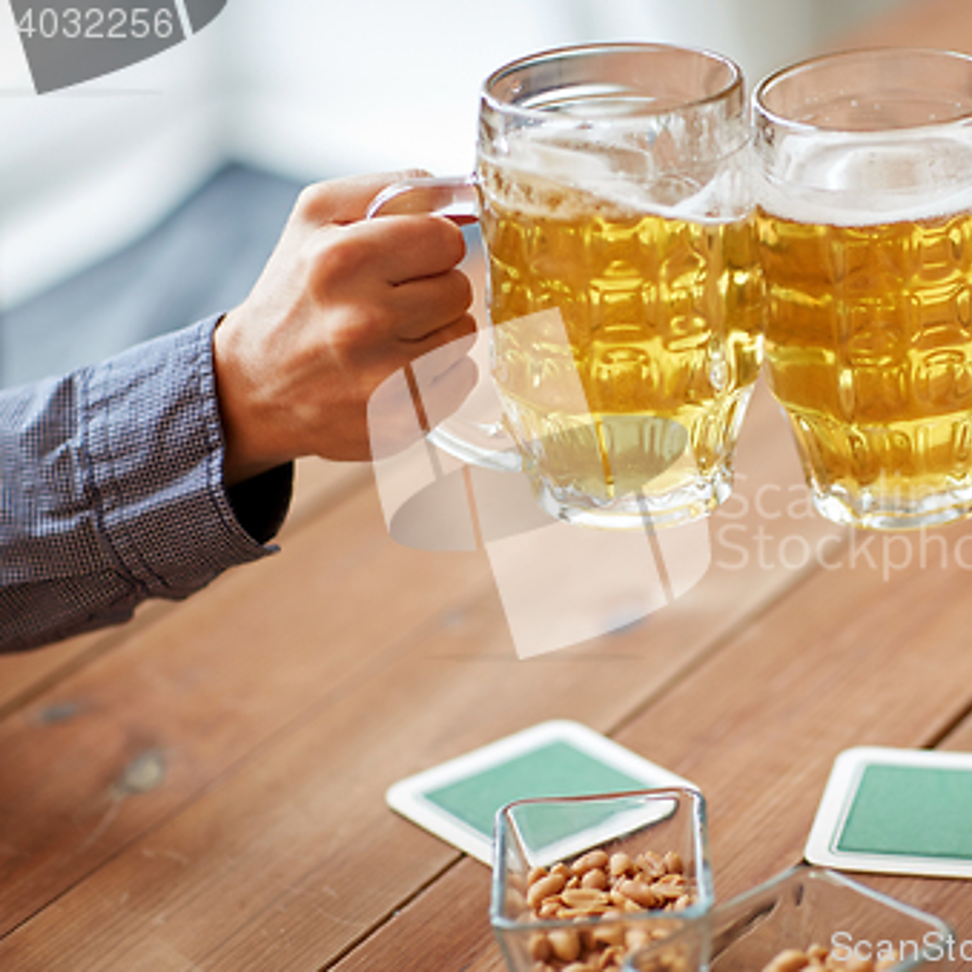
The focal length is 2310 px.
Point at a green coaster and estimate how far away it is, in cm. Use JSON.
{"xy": [529, 778], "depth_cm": 85.5}
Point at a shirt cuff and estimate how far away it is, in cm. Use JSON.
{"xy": [164, 465], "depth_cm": 81.6}
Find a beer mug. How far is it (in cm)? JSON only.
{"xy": [612, 279], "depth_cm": 67.7}
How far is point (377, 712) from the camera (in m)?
0.902
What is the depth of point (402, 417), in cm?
76.7
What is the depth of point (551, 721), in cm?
88.9
